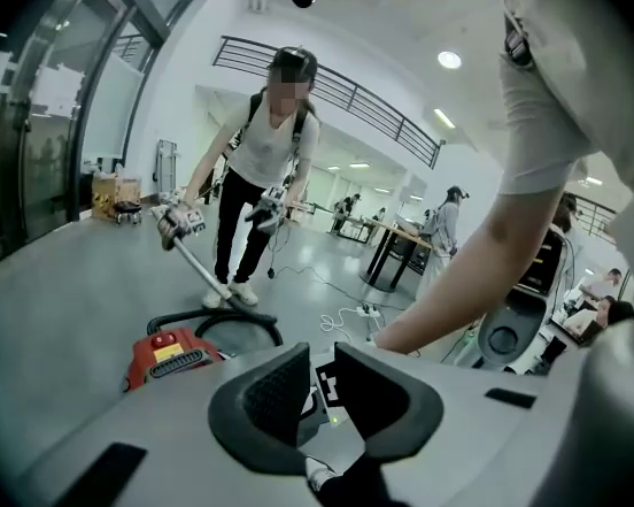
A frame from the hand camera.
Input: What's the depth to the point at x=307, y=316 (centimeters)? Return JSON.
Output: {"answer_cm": 127.2}
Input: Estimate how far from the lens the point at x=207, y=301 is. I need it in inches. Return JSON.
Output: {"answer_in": 38.0}
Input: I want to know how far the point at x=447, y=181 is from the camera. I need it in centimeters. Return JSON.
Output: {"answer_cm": 452.0}
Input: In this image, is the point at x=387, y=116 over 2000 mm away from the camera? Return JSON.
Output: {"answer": true}
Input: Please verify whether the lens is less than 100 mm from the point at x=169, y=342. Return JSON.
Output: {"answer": false}
